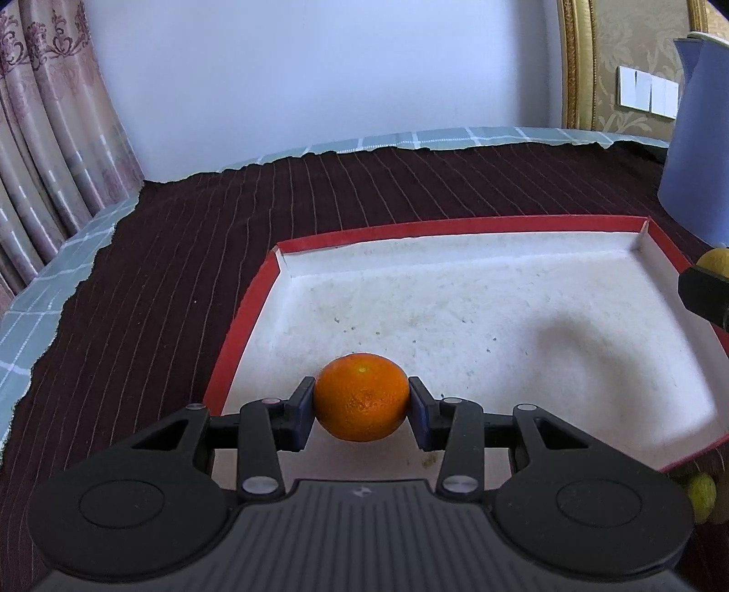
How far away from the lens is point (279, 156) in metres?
0.526

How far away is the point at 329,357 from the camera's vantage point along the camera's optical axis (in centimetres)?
21.1

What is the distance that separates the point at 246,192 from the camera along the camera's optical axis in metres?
0.430

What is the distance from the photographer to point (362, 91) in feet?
2.242

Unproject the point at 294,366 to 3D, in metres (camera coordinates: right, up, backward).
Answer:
(-0.042, -0.040, -0.209)

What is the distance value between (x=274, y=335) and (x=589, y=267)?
24.3cm

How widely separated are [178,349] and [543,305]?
26.9 cm

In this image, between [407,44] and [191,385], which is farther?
[407,44]

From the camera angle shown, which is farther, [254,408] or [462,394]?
[462,394]

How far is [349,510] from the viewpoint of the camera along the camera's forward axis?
0.053m

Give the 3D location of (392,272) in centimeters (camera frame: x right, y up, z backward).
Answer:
(2.3, 2.3, -25.5)

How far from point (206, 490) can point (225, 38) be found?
3.059ft

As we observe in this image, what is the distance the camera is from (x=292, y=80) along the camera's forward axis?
681mm

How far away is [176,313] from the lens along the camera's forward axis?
27.1cm

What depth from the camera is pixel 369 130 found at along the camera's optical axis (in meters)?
0.754

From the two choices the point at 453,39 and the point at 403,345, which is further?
the point at 453,39

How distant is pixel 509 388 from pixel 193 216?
16.71 inches

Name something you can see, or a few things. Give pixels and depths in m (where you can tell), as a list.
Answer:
- dark striped cloth (159, 272): 0.329 m
- yellow-green fruit (700, 493)
